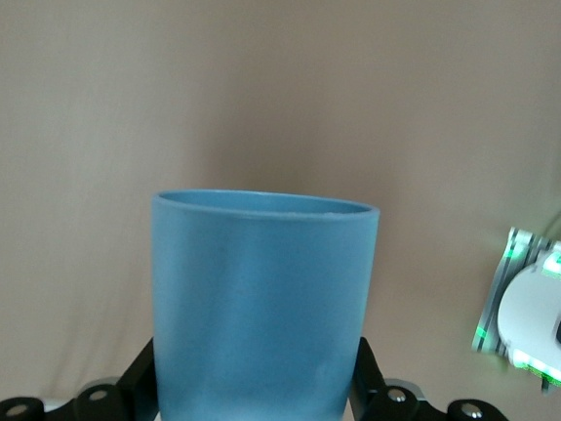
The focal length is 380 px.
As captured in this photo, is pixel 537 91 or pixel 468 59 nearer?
pixel 468 59

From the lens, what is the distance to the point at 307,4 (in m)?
0.426

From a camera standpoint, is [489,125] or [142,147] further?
[489,125]

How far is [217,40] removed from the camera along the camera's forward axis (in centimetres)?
39.8

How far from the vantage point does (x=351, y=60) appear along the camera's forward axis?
0.457 meters

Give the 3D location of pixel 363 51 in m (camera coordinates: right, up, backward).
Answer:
(0.102, 0.195, -0.460)

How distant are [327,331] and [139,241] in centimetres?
33.4

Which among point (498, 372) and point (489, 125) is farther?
point (498, 372)

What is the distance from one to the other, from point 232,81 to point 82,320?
0.302 m

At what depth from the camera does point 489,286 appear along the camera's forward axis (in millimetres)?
610

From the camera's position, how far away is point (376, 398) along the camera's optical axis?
0.359 ft

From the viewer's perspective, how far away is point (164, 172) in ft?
1.317

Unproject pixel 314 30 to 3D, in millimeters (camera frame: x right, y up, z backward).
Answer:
(40, 208, -434)

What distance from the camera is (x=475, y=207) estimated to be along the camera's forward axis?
0.573 m

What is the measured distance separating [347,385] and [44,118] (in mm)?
368

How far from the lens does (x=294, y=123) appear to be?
0.444 metres

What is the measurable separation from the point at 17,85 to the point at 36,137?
0.158 ft

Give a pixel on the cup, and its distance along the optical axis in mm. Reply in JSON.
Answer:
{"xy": [265, 302], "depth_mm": 104}
